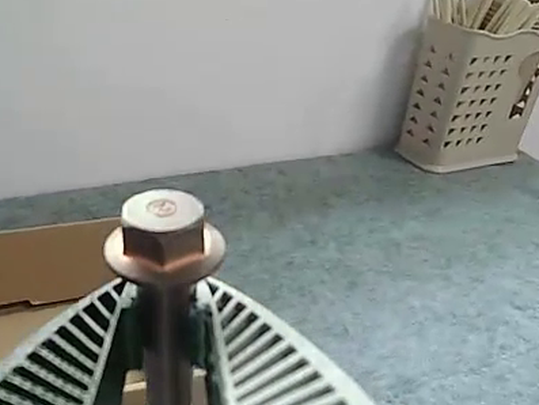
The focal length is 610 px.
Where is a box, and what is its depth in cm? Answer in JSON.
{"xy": [7, 282], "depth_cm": 40.9}
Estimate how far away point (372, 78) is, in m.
0.671
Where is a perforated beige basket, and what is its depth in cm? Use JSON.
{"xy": [478, 79], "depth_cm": 65.5}
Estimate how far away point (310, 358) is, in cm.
9.7
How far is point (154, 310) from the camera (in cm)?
11.6
